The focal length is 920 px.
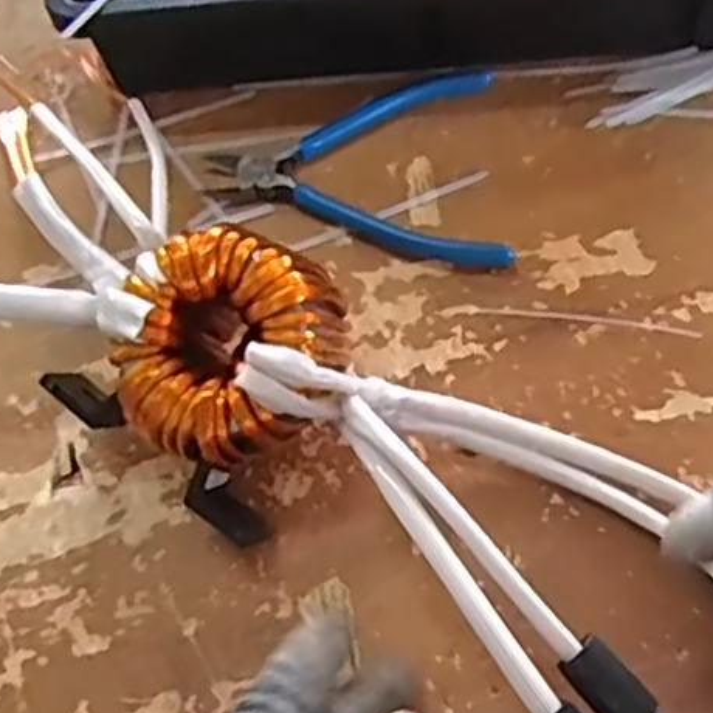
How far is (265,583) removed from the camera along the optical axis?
350 mm

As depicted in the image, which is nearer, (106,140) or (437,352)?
(437,352)

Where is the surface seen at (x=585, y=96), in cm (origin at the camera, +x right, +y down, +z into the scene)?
(11.5, -13.1, 45.4)

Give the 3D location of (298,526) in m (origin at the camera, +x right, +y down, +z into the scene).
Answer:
(-0.022, 0.066, 0.361)

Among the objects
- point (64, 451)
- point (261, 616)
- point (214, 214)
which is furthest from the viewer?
point (214, 214)

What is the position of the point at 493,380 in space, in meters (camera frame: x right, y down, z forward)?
(0.058, 0.010, 0.383)

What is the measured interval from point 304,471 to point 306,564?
38 mm

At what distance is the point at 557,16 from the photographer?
453 millimetres

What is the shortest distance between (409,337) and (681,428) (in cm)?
12.0

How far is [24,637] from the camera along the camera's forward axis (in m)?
0.350

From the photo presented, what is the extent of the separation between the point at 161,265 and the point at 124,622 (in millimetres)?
132

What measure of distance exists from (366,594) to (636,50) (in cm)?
30.7

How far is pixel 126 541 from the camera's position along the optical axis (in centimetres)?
36.4

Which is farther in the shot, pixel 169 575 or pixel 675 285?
pixel 675 285

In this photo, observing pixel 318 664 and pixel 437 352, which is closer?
pixel 318 664

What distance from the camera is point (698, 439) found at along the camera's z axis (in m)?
0.361

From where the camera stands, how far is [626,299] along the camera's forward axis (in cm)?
39.7

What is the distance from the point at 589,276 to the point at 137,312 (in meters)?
0.198

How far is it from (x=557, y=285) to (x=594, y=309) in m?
0.020

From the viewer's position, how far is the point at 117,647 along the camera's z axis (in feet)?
1.128

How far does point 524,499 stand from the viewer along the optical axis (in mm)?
356

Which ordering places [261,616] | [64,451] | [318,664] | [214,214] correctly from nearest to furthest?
[318,664]
[261,616]
[64,451]
[214,214]

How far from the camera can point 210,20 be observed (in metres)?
0.469
